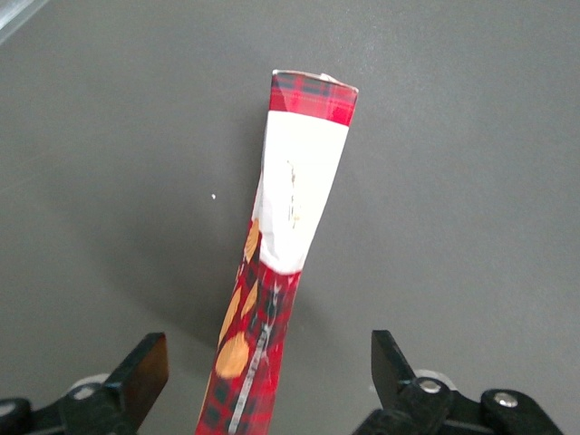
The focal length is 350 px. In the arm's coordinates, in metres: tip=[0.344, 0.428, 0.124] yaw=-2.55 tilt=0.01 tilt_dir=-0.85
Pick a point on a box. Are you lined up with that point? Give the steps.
Box: pixel (299, 181)
Going straight down, the gripper lands at: (268, 321)
Offset right in the image: about 0.017 m
Offset up in the image: about 0.070 m
Image right, in the arm's axes = (cos(yaw), sin(yaw)) = (cos(-2.55), sin(-2.55)) = (-0.830, -0.558)
Image up, in the arm's axes = (-sin(yaw), cos(yaw)) = (0.558, -0.830)
Move = offset right * image right + offset up * image up = 0.017 * (-0.830, -0.558) + 0.070 * (0.558, -0.830) = (0.025, -0.068) m
New position = tip + move = (0.344, 0.428) + (0.025, -0.068) = (0.369, 0.360) m
Distance to move = sqrt(0.025^2 + (-0.068)^2) = 0.072 m
Lined up (within 0.02 m)? 0.072 >= 0.02, so no
